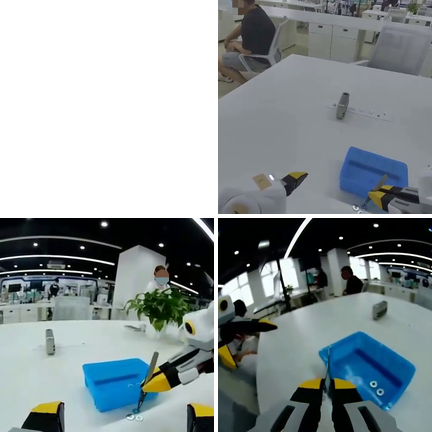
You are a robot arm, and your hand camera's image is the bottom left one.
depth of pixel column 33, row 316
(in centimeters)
222.6
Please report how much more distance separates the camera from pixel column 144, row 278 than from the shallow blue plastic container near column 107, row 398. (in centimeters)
272.8
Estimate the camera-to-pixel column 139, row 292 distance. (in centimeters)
297.6
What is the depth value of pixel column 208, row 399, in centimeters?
23.7
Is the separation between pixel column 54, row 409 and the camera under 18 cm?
yes
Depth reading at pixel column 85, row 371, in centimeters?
28.7
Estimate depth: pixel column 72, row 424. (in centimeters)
19.0
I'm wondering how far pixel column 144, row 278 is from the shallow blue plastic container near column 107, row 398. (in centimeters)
311.0
